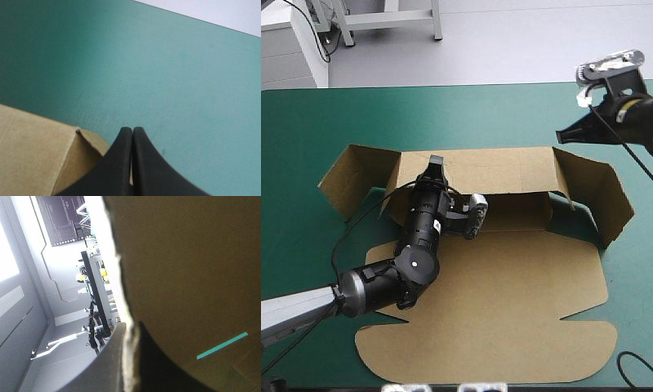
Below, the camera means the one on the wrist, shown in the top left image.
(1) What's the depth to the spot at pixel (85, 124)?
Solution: about 37.9 centimetres
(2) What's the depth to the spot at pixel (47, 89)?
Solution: about 39.4 centimetres
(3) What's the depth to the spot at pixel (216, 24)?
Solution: about 51.9 centimetres
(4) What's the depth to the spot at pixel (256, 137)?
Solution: about 41.6 centimetres
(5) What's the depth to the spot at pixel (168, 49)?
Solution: about 46.9 centimetres
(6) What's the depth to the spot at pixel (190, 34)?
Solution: about 49.6 centimetres
